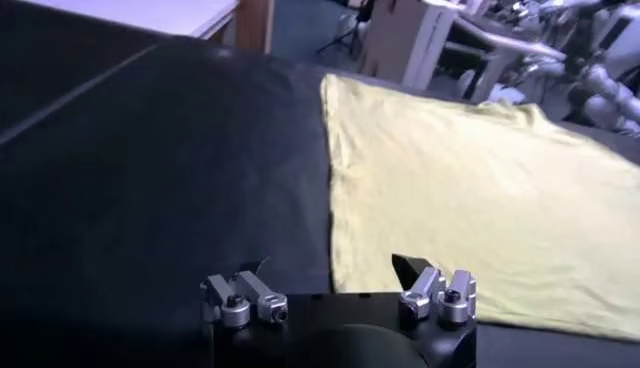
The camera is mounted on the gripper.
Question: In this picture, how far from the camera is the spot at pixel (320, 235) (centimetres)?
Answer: 30.3 cm

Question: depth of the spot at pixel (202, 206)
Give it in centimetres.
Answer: 29.6 cm

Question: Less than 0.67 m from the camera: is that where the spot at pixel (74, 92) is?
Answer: yes

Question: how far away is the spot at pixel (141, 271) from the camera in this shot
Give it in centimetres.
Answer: 23.4 cm

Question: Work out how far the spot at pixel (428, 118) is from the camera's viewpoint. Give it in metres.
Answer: 0.559 m

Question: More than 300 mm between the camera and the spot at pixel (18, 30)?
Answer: yes

